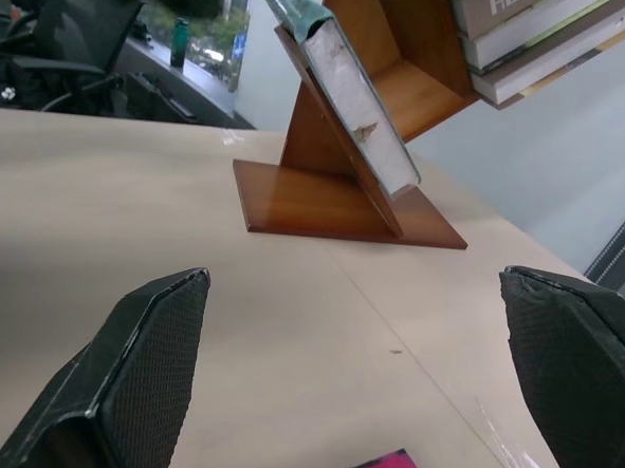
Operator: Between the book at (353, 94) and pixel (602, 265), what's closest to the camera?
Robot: the book at (353, 94)
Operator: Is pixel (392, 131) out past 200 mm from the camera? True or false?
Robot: true
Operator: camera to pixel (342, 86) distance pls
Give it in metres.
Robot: 0.324 m
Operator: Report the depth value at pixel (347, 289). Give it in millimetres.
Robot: 385 mm
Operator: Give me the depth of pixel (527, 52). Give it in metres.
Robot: 0.383 m
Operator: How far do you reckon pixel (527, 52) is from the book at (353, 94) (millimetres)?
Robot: 185 mm
